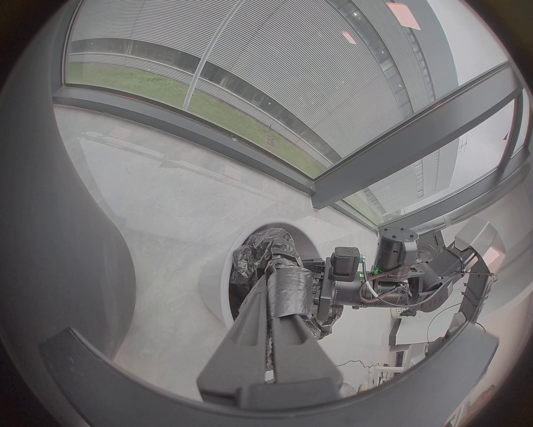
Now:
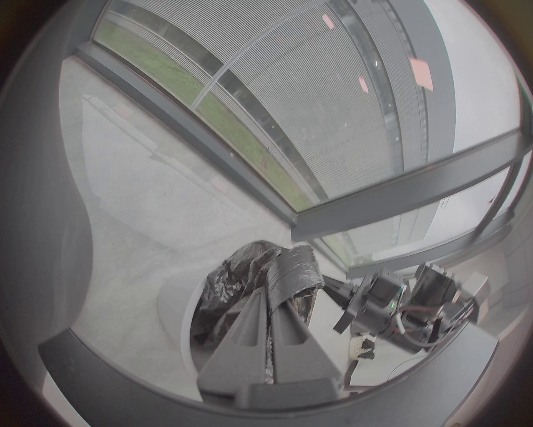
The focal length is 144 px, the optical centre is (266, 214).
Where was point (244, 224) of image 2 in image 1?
[263, 202]
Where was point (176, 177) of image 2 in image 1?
[190, 174]
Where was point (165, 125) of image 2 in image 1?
[166, 131]
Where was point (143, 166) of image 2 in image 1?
[157, 173]
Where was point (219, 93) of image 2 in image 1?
[206, 87]
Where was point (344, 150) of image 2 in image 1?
[346, 107]
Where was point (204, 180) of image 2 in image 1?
[216, 170]
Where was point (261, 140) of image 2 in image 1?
[260, 118]
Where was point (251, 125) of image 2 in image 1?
[246, 106]
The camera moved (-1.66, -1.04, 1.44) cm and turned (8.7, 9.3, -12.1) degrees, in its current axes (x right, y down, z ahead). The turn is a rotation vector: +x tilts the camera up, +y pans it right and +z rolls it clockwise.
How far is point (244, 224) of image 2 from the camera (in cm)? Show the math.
In image 1: (263, 202)
Lens distortion: small
Without the rotation = (263, 202) rotated by (-8.7, -9.3, 12.1) degrees = (240, 221)
Parallax in x = 240 - 244 = -4 px, too small to triangulate
Estimated depth ≈ 55.9 cm
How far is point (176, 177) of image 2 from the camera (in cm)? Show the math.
In image 1: (190, 174)
Lens distortion: too large to triangulate
Estimated depth ≈ 38.6 cm
